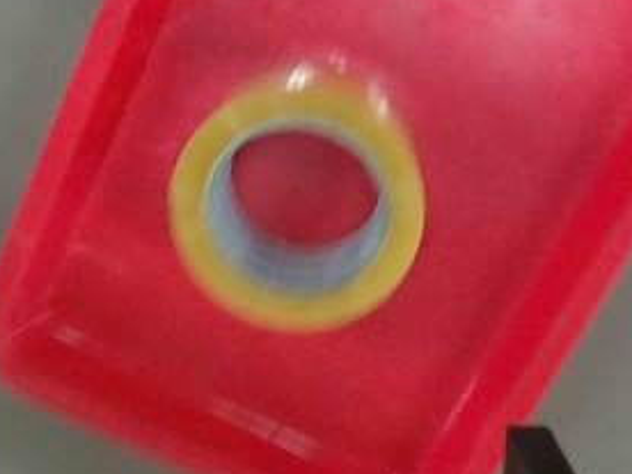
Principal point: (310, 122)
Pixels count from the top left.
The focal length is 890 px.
Q: In centimeters, what is the displacement from the camera's optical center to the tape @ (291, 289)? Use the axes x right, y down, z forward.
A: [-0.8, 7.6, 40.2]
